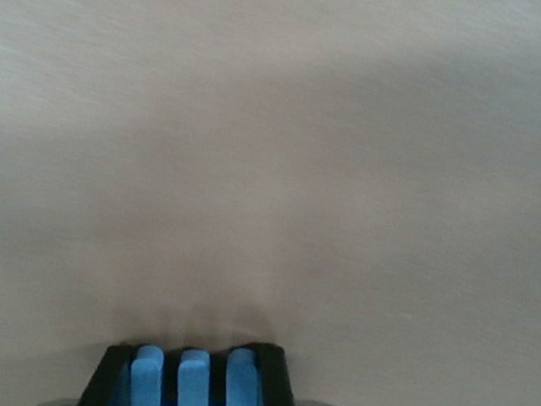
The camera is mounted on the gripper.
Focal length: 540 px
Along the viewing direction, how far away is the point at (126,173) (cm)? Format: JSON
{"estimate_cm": 14.5}

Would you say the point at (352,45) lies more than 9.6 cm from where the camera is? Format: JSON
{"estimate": true}

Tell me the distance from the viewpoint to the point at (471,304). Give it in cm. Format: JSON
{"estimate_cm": 15.8}

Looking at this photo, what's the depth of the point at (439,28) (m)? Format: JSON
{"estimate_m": 0.140}

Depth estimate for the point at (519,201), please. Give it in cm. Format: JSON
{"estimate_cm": 15.2}

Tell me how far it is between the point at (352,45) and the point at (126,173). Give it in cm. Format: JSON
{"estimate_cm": 6.9}

